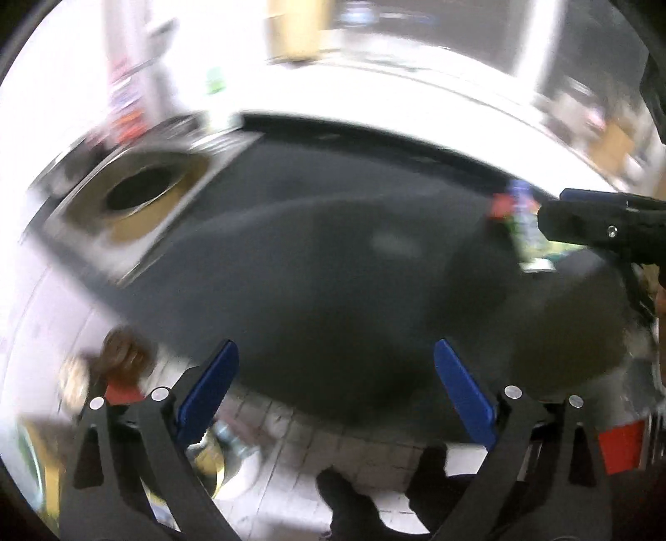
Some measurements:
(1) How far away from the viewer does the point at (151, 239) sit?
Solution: Around 30.5 centimetres
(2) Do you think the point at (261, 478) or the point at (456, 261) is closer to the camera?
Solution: The point at (456, 261)
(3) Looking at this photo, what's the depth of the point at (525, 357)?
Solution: Around 24.8 centimetres
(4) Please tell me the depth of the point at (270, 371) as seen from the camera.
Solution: Around 23.0 centimetres
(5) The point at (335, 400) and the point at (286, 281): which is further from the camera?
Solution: The point at (286, 281)
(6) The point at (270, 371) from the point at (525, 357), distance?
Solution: Around 31.1 centimetres
